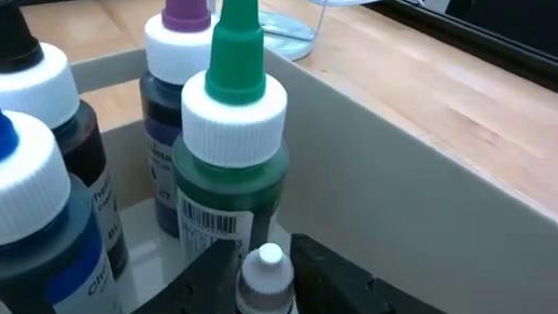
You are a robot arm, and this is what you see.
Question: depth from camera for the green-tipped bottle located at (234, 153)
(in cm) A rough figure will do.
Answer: 9 cm

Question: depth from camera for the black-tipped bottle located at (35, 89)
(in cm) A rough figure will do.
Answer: 9 cm

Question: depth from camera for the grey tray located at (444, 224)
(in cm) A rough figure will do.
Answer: 11 cm

